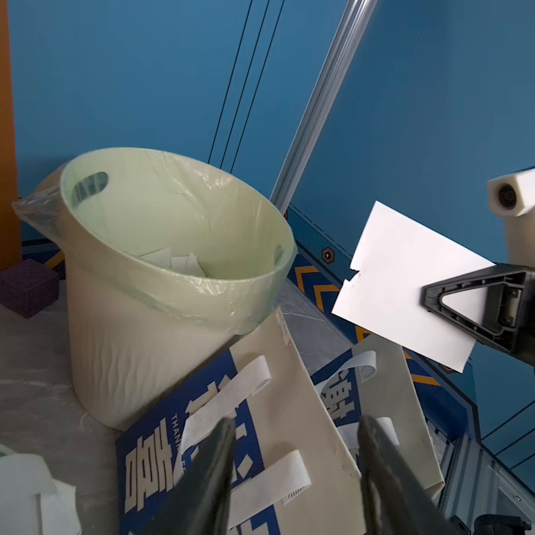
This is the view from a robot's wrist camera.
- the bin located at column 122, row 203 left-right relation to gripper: left
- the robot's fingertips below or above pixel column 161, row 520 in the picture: above
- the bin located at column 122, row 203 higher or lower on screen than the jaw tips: higher
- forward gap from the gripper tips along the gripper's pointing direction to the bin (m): 0.35
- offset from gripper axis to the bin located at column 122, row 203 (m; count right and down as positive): -0.25, 0.03
